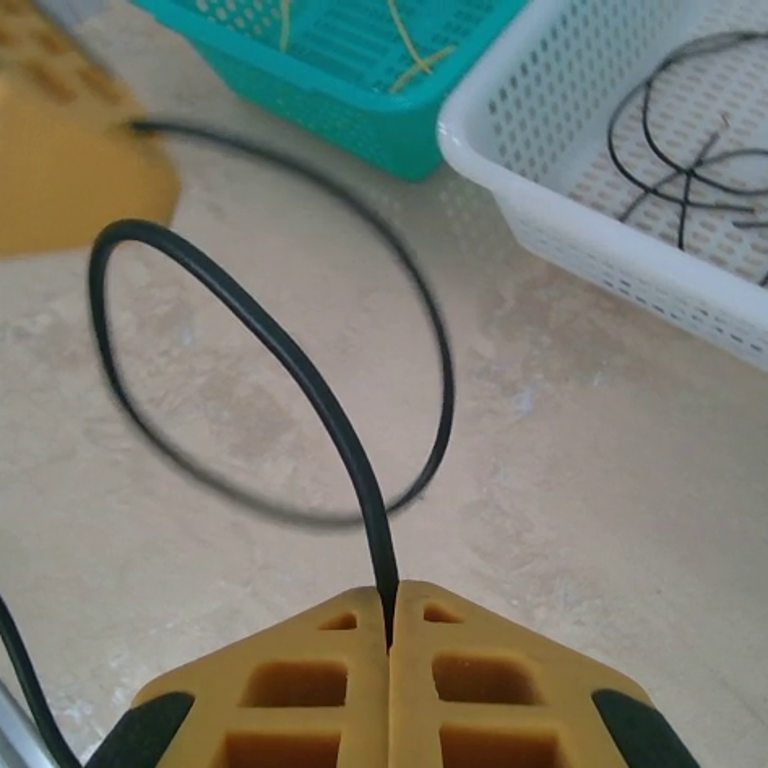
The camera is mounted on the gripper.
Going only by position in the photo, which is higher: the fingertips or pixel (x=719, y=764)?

The fingertips.

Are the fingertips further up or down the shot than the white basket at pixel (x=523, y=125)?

Down.

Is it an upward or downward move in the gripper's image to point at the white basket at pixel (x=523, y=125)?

Up.

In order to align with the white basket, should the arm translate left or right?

Right.

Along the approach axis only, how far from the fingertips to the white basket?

12.9 inches.

